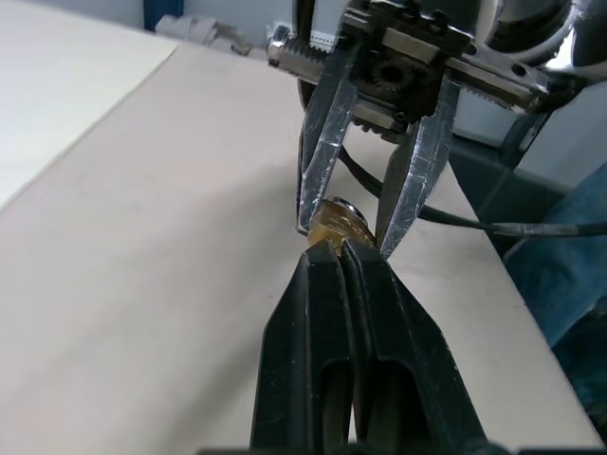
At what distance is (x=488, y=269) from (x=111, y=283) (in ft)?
0.86

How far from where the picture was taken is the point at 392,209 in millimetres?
114

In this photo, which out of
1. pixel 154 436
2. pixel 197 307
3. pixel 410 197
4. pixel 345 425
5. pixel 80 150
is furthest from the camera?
pixel 80 150

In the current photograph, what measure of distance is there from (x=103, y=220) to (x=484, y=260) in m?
0.28

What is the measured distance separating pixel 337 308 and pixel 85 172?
0.850 ft

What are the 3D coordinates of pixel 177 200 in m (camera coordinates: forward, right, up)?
(0.269, -0.091, 0.021)

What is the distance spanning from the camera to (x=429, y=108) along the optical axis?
128 millimetres

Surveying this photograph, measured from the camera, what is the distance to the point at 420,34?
0.12 m

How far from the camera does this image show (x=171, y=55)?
0.47 metres

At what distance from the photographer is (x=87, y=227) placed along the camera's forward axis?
0.22m

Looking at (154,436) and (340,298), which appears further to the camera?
(154,436)

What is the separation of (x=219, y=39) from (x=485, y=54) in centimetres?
125.0

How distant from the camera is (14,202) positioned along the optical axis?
0.737ft

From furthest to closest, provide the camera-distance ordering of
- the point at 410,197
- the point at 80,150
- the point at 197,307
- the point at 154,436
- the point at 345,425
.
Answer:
the point at 80,150 > the point at 197,307 > the point at 154,436 > the point at 410,197 > the point at 345,425

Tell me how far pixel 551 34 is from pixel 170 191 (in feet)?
0.92

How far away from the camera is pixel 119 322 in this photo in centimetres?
18.3

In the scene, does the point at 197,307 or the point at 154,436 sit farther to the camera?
the point at 197,307

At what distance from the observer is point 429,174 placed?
0.381ft

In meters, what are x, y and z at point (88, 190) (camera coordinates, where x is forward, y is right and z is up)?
(0.250, -0.145, 0.026)

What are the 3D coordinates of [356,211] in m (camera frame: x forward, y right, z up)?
(0.117, 0.016, 0.005)

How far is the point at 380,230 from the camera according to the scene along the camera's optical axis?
0.382 ft

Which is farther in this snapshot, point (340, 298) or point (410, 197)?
point (410, 197)

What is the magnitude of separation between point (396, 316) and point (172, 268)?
0.590ft
